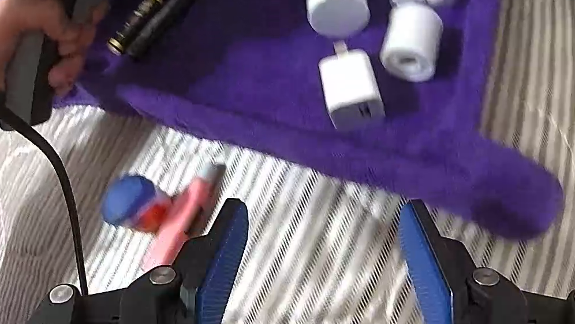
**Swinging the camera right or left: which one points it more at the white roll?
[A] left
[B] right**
B

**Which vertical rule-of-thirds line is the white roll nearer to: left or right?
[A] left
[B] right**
B

